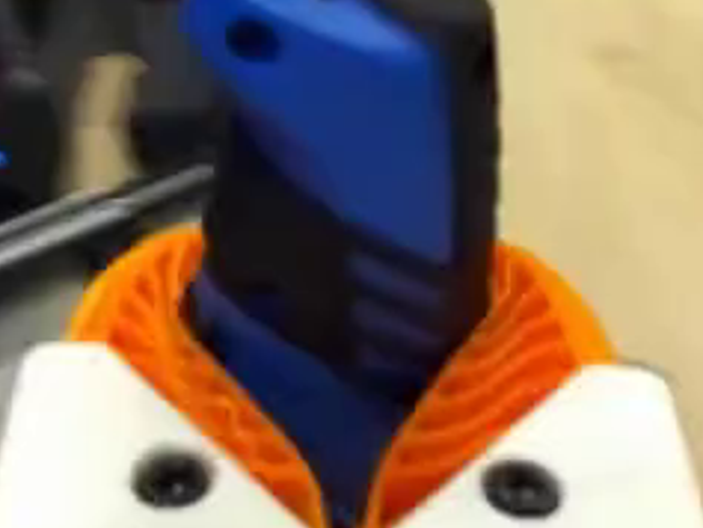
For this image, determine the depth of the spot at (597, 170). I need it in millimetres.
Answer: 724
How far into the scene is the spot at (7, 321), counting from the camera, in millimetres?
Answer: 330
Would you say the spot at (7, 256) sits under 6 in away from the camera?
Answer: no
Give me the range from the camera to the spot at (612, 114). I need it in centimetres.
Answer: 76.1
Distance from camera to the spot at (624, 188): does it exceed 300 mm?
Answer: yes
